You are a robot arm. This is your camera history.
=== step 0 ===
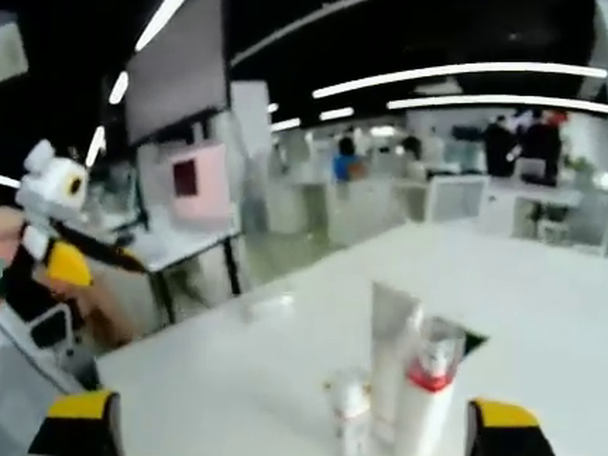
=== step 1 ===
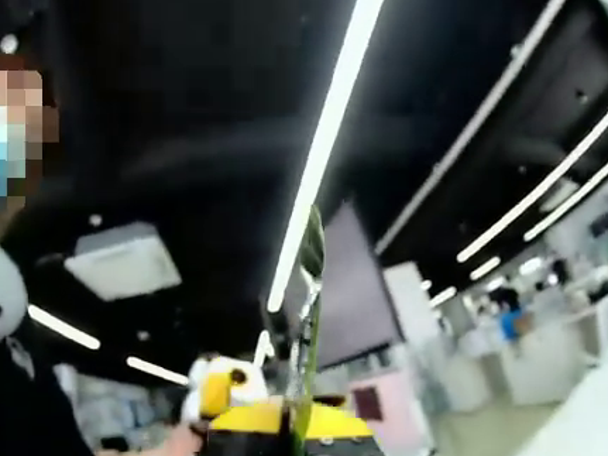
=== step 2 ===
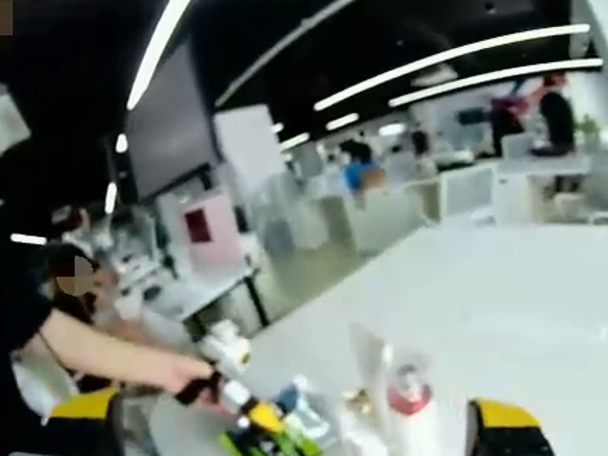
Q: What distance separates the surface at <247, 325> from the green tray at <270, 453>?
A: 200.5 centimetres
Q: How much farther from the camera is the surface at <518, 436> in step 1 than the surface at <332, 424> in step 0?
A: 119.5 centimetres
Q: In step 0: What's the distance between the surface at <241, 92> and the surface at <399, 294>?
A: 493.5 centimetres
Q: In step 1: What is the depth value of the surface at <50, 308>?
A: 289.5 centimetres
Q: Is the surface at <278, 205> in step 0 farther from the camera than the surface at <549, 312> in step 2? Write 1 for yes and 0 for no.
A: 1
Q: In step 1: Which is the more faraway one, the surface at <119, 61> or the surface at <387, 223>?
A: the surface at <387, 223>
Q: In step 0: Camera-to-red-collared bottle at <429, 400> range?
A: 20.0 centimetres
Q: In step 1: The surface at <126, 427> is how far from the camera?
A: 384.4 centimetres
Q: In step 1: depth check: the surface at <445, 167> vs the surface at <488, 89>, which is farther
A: the surface at <445, 167>
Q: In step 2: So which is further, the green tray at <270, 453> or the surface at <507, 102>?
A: the surface at <507, 102>
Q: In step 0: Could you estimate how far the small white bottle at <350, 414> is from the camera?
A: 22.3 centimetres
